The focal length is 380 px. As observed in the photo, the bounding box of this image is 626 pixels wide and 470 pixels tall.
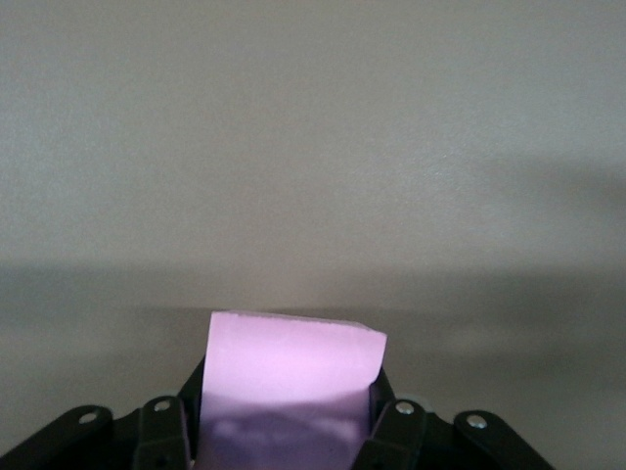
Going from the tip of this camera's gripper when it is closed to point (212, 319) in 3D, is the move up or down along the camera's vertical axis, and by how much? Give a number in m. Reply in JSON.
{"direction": "up", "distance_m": 0.036}

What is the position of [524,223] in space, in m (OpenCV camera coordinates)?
(0.121, -0.009, 0.219)

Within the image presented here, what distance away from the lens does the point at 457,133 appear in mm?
213

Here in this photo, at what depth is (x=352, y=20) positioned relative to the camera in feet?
0.67

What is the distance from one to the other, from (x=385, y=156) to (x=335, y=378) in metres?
0.13

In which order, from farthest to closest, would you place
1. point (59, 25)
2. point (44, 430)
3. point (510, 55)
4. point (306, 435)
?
point (510, 55) > point (59, 25) > point (306, 435) > point (44, 430)

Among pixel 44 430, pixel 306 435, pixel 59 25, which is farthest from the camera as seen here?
pixel 59 25

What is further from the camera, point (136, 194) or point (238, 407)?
point (136, 194)

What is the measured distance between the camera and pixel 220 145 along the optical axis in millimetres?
201

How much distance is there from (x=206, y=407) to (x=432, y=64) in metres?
0.20

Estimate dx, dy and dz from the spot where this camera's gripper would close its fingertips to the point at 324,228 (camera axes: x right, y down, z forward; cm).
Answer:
(1.5, -6.8, 4.3)

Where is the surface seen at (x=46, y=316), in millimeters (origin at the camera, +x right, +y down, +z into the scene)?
(-140, 40, 195)

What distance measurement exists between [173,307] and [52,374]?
71 mm

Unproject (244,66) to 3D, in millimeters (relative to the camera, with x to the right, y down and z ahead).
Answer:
(-38, -92, 201)

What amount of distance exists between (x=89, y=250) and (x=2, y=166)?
59 millimetres

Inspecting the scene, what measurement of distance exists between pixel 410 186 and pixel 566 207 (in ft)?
0.32

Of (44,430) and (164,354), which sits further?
(164,354)

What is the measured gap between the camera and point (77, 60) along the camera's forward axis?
19.3 centimetres

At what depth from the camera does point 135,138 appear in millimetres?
196

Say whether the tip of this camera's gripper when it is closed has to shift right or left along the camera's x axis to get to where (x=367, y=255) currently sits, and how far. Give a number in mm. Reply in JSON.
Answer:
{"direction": "right", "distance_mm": 39}

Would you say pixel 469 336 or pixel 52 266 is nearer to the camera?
pixel 52 266

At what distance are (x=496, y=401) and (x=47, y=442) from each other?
0.720 feet

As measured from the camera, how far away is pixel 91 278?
196 mm

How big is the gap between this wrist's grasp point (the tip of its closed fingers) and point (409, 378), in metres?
0.08

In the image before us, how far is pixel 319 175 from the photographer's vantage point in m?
0.21

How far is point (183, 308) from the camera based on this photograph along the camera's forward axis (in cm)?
20.2

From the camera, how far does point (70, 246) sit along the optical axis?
19.5 cm
